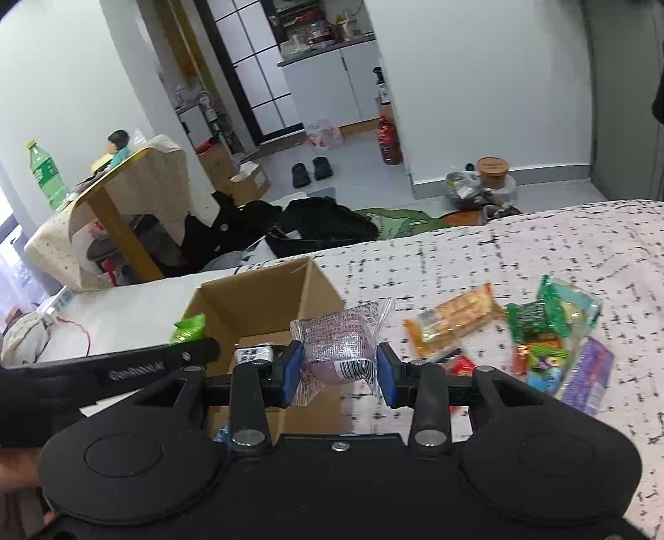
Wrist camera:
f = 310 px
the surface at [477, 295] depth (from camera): 29 centimeters
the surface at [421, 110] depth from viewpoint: 112 centimeters
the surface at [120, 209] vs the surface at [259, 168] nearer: The surface at [120, 209]
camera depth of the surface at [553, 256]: 31 centimeters
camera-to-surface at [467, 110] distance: 107 centimeters
